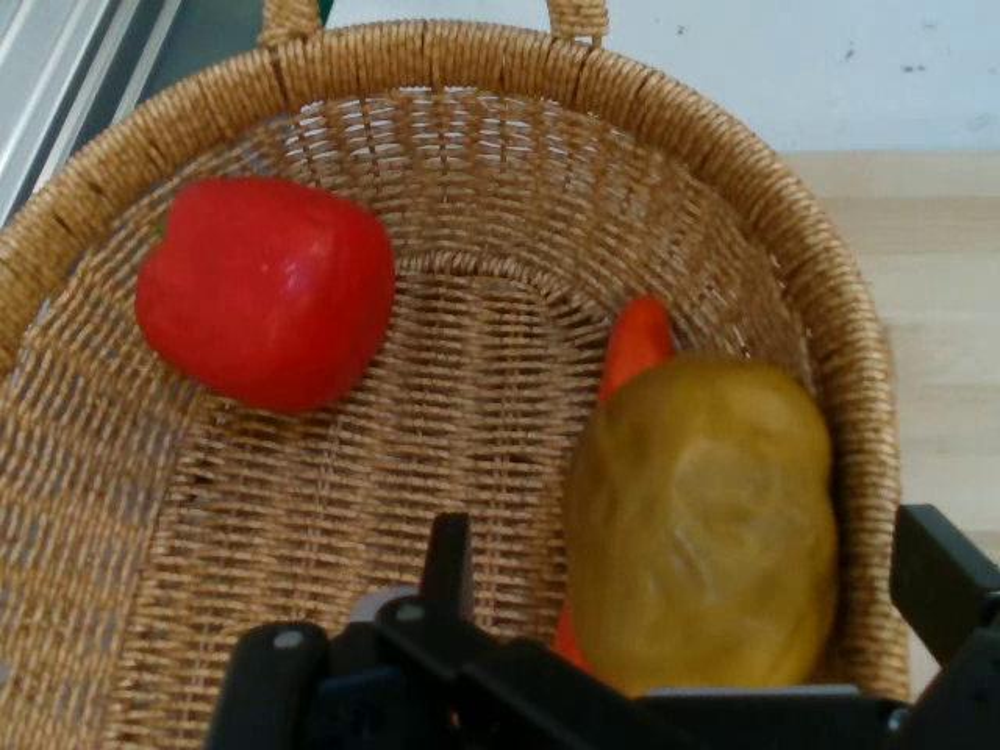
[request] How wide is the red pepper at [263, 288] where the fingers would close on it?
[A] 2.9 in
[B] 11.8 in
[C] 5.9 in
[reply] A
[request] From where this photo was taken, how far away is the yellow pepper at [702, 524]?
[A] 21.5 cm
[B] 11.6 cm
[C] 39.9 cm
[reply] A
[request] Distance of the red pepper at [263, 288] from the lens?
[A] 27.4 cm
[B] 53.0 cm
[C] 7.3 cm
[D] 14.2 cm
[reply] A
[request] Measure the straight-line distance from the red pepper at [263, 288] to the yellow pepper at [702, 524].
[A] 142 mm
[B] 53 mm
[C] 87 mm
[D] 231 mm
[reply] A
